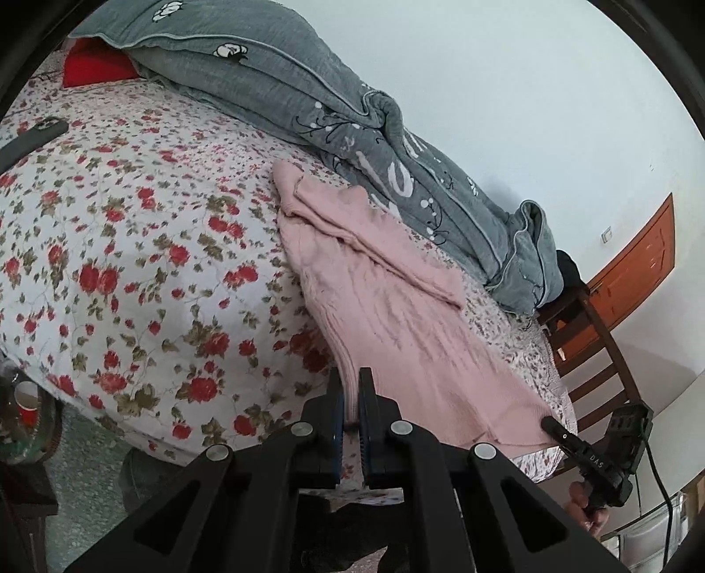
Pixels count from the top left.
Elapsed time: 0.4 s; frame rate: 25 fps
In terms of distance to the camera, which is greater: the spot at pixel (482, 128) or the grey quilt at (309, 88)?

The spot at pixel (482, 128)

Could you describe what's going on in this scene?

A black gripper is holding the edge of a pink piece of fabric spread over a bed with a floral sheet. Grey bedding lies along the far side against a white wall, and a second gripper held by a hand is at the right. A wooden chair and a reddish-brown door can be seen beyond the bed.

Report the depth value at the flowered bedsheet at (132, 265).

16.7 cm

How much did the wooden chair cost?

The photo can't tell me that.

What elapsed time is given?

The elapsed time given is 0.4 s.

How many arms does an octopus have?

An octopus has eight arms.

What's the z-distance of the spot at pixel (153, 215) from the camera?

19.8 cm

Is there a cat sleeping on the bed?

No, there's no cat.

